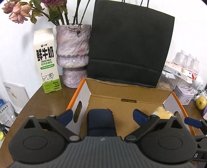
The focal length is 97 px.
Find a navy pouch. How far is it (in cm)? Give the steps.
Location: (100, 120)
Endpoints: (86, 122), (114, 122)
Apparent size = 114 - 86 = 28 px
Physical size: about 7.0 cm
Distance = focal length * physical size / apparent size = 97 * 7.0 / 28 = 24.2 cm
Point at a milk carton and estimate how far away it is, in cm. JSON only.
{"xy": [47, 62], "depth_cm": 27.3}
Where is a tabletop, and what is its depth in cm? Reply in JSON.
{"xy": [42, 102], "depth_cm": 29.1}
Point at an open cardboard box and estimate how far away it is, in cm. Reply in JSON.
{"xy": [124, 95], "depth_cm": 32.8}
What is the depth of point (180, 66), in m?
0.341
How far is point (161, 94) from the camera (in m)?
0.305
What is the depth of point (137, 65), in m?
0.292
